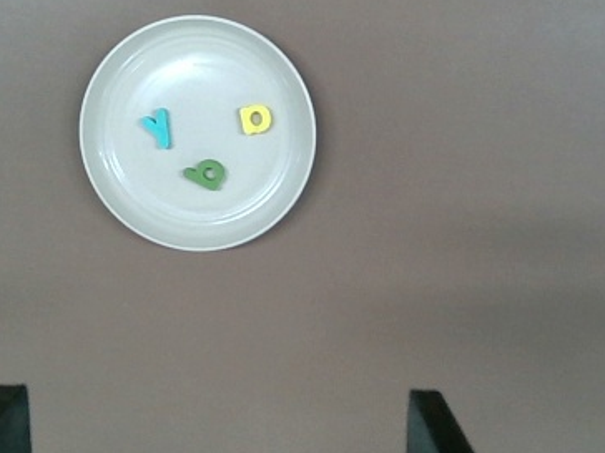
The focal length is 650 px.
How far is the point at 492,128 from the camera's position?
0.56m

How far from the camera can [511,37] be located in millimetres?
541

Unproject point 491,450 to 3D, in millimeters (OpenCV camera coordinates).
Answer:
(175, 208, 629)

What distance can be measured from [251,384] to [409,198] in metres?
0.23

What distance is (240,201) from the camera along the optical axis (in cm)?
56.2

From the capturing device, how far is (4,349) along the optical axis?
60.0 centimetres

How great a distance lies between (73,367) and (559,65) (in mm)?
513

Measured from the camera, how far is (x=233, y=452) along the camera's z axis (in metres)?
0.63

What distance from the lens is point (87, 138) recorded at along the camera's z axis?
0.53 metres

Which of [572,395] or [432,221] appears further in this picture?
[572,395]

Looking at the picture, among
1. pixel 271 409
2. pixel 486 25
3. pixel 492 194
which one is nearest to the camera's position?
pixel 486 25

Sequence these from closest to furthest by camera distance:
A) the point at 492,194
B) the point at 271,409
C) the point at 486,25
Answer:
the point at 486,25 < the point at 492,194 < the point at 271,409

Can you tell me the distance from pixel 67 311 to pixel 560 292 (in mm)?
449

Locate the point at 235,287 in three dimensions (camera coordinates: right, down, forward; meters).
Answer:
(-0.062, 0.055, 0.588)

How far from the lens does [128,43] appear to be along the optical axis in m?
0.51

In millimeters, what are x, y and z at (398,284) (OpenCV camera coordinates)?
(85, 51, 590)

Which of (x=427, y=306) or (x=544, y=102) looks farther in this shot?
(x=427, y=306)

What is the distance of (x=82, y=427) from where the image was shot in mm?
620

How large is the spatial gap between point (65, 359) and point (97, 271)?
0.09 meters

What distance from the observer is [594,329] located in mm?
604

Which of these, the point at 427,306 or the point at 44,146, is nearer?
the point at 44,146

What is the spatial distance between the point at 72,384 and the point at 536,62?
51.0 centimetres

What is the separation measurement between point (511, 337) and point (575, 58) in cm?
25.3
